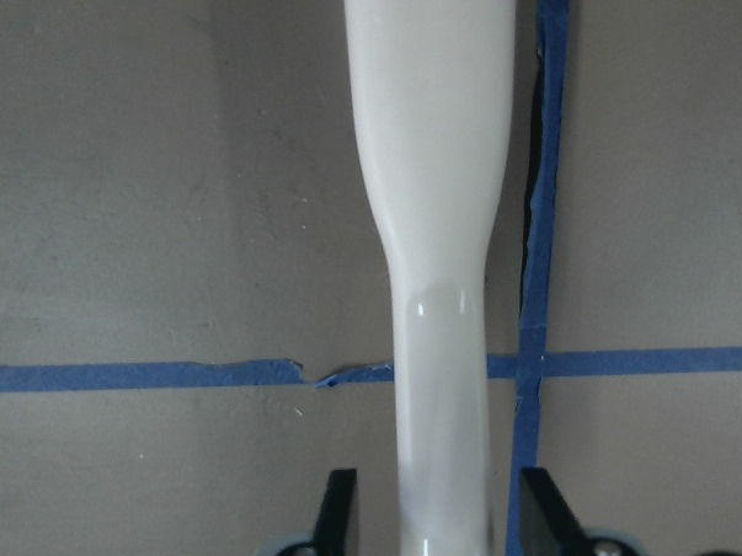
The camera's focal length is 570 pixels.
Give the up/down error between the gripper's forward axis and the brush handle at column 431, row 60, measured in the wrist camera view. Report lengths in inches.
Answer:
up by 4.4 inches
The gripper needs to line up with the brush handle at column 431, row 60; what side-to-side move does that take in inches?
Answer:
left by 0.2 inches
